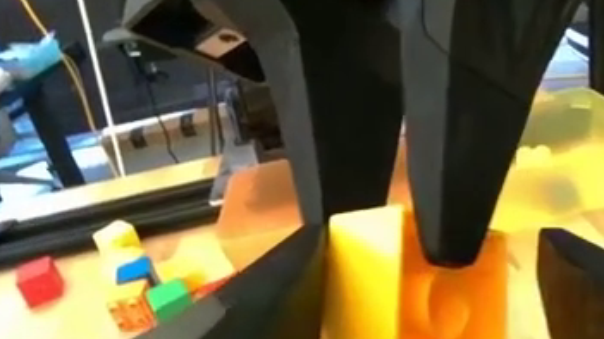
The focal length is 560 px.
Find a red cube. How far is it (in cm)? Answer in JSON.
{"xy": [40, 281], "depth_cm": 51.2}
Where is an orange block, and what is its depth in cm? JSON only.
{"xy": [128, 305], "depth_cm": 45.1}
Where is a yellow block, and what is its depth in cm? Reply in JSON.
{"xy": [415, 314], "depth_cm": 9.4}
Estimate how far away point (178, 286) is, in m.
0.454
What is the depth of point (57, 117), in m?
2.130
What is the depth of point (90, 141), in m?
2.850
